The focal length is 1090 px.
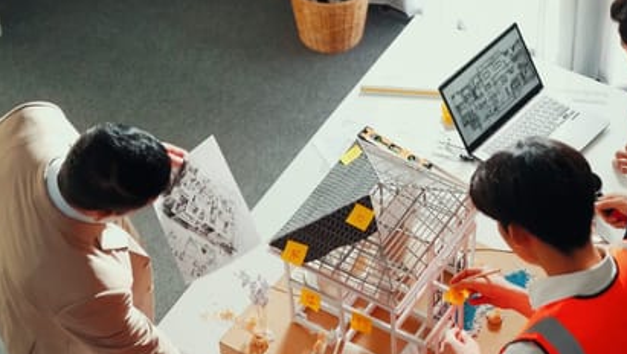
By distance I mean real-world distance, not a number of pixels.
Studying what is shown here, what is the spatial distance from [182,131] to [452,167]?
1534 mm

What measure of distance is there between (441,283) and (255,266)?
54 cm

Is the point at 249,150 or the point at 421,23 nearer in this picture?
the point at 421,23

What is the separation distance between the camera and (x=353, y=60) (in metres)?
4.45

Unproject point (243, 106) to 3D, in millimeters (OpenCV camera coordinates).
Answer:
(-274, -277, 4263)

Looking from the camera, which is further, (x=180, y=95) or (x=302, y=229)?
(x=180, y=95)

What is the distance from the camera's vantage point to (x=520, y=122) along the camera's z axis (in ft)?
9.89

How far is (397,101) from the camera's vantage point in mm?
3153

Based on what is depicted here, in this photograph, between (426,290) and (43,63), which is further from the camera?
(43,63)

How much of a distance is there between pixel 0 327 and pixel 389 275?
3.08 ft

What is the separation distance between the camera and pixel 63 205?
220 centimetres

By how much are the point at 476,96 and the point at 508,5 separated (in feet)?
5.02

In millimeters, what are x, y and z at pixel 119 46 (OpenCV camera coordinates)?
(-805, -543, 4557)

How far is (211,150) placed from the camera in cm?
233

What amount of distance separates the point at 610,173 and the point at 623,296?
1.01 meters

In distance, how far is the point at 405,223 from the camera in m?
2.21

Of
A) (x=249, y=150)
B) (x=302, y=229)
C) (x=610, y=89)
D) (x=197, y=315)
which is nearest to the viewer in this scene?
(x=302, y=229)

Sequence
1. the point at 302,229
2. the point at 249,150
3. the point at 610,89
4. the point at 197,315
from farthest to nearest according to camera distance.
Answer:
the point at 249,150 > the point at 610,89 > the point at 197,315 > the point at 302,229

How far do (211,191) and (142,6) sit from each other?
256 cm

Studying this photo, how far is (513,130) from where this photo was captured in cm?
298

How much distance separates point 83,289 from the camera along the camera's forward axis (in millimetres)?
2208

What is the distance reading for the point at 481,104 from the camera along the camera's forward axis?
113 inches

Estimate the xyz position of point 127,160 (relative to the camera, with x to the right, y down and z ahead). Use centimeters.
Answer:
(-35, -3, 209)
